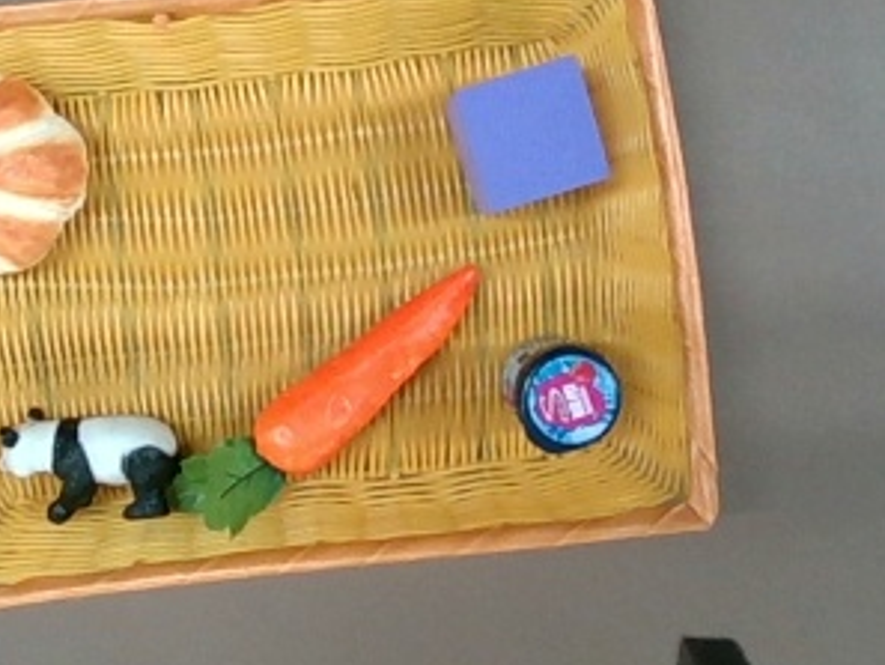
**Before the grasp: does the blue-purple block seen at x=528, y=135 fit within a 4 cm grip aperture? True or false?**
False.

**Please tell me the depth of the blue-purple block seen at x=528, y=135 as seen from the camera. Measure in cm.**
The scene depth at the blue-purple block seen at x=528, y=135 is 54.7 cm.

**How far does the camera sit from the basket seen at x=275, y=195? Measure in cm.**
The basket seen at x=275, y=195 is at a depth of 60.5 cm.

